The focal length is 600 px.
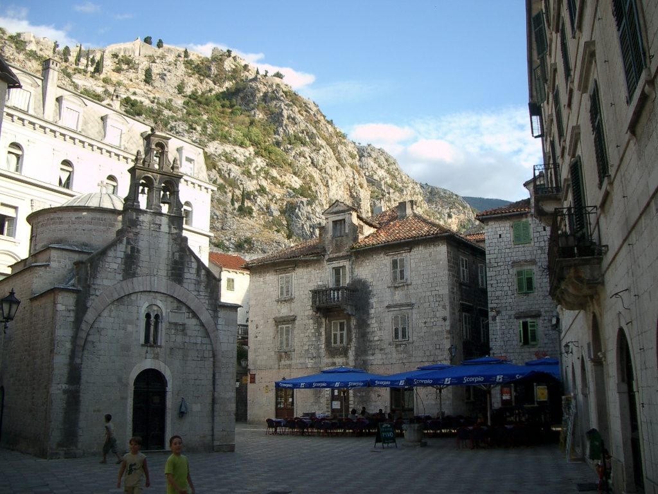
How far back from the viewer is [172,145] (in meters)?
45.3

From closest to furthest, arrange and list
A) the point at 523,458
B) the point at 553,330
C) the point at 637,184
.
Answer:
the point at 637,184 → the point at 523,458 → the point at 553,330

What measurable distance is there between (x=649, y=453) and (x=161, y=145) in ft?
69.1

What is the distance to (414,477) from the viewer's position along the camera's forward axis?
16.0 m

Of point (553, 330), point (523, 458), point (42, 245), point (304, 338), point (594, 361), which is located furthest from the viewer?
point (304, 338)

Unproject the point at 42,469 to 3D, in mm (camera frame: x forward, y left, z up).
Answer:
(17234, 8222, -6377)

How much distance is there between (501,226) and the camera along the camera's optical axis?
3472 centimetres

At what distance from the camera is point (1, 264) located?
32.6 meters

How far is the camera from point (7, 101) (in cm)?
3475

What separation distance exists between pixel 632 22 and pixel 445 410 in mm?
28368

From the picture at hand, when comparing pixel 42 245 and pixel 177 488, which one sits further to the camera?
pixel 42 245

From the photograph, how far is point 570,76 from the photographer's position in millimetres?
14609

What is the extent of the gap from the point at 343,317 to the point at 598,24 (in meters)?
29.0

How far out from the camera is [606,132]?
10.5 m

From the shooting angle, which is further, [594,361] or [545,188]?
[545,188]

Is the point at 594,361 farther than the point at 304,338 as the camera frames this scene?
No

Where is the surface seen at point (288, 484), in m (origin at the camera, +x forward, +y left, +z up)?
(15.01, 1.00, -5.92)

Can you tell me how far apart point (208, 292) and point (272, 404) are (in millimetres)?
17652

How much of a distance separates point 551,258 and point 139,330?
14.9m

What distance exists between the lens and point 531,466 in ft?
58.5

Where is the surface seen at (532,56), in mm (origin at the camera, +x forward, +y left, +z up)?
(24844, -8420, 7862)

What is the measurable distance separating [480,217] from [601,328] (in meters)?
22.2

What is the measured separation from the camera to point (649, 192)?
781 centimetres
